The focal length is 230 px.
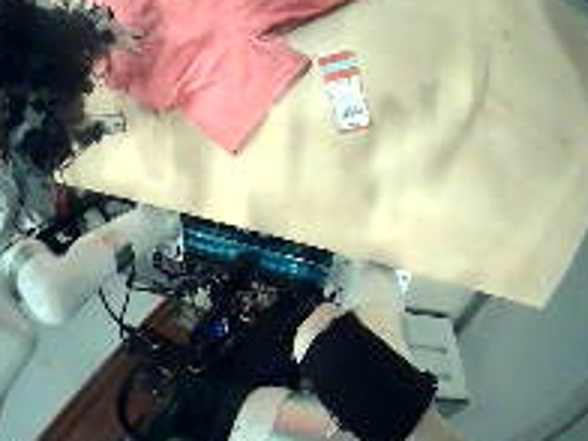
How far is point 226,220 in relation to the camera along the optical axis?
36.6 cm

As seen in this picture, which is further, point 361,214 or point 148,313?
point 148,313

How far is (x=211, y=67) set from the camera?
0.251m

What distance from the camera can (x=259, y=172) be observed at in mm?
317

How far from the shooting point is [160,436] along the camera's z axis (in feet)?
1.177

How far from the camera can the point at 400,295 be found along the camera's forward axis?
0.301m

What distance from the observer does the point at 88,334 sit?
3.406 feet

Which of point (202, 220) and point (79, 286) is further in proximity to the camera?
point (202, 220)

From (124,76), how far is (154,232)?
296mm

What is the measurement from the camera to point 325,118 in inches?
10.46

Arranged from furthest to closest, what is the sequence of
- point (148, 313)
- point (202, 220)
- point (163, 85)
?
point (148, 313) > point (202, 220) > point (163, 85)

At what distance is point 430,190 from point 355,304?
17.3cm

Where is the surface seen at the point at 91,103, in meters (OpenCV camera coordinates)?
(-0.414, -0.262, 0.331)

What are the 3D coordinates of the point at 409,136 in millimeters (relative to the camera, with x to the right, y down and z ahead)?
(137, -100, 249)

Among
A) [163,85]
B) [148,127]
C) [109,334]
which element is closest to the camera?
[163,85]

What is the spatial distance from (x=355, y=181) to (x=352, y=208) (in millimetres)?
37

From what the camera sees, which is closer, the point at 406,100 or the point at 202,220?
the point at 406,100

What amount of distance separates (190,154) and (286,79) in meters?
0.188

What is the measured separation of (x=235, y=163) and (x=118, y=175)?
291 millimetres

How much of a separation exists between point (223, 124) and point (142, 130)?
6.91 inches

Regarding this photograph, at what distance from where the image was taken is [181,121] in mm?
311

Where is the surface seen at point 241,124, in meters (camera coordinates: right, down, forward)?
(-0.067, -0.128, 0.284)

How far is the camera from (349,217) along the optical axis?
1.016ft
